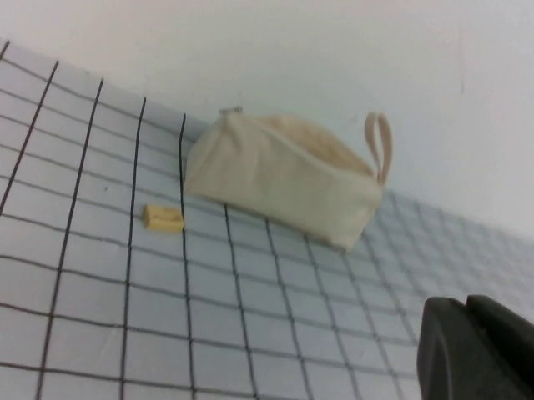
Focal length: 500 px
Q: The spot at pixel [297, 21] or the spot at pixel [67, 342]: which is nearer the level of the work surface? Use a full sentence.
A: The one that's lower is the spot at pixel [67, 342].
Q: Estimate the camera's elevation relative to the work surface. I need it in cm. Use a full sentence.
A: The lens's height over the work surface is 28.8 cm.
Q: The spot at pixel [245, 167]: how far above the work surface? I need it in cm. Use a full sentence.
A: The spot at pixel [245, 167] is 5.6 cm above the work surface.
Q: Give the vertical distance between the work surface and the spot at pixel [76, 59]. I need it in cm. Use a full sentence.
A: The spot at pixel [76, 59] is 1.8 cm above the work surface.
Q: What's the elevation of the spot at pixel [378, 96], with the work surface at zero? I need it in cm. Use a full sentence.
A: The spot at pixel [378, 96] is 12.3 cm above the work surface.
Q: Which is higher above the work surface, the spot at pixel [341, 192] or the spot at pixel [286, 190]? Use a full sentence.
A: Of the spot at pixel [341, 192] and the spot at pixel [286, 190], the spot at pixel [341, 192] is higher.
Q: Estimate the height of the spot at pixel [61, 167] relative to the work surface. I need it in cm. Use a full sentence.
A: Measured up from the work surface, the spot at pixel [61, 167] is at 0.0 cm.
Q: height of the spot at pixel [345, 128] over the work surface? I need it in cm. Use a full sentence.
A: Measured up from the work surface, the spot at pixel [345, 128] is at 6.7 cm.
